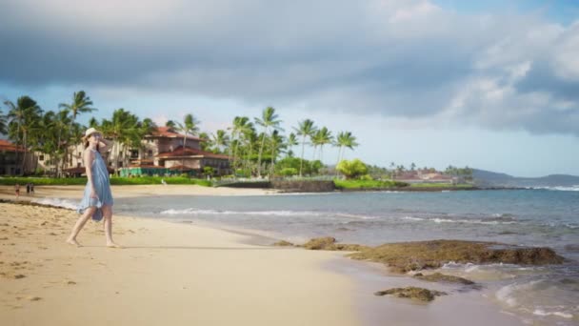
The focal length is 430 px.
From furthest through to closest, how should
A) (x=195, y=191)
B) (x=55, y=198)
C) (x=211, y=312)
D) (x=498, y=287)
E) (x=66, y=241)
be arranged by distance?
1. (x=195, y=191)
2. (x=55, y=198)
3. (x=66, y=241)
4. (x=498, y=287)
5. (x=211, y=312)

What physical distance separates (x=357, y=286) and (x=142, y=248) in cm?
457

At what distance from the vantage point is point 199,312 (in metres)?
4.52

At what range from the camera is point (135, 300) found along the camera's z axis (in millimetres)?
4738

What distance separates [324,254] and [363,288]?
343cm

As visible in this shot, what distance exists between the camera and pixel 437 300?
19.1 ft

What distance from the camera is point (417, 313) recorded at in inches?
202

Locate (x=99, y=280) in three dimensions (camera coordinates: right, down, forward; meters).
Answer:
(-2.44, 1.51, 5.46)

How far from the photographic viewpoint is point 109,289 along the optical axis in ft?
16.7

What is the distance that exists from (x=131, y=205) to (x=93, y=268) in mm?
27974

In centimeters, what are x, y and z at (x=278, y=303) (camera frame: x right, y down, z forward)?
(-13, 169, 512)

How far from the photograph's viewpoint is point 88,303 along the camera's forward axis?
176 inches

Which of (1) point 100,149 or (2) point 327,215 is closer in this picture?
(1) point 100,149

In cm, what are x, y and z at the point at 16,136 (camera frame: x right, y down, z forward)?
(-4888, -469, 7625)

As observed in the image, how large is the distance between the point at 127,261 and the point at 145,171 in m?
73.7

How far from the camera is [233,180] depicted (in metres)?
71.6

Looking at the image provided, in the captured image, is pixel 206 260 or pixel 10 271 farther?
pixel 206 260

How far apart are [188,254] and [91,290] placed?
3.53 m

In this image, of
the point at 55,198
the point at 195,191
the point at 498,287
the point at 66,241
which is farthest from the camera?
the point at 195,191

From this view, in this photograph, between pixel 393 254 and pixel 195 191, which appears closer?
pixel 393 254

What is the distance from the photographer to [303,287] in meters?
6.20

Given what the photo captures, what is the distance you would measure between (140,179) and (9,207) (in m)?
46.5

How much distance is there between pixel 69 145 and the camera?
254 ft
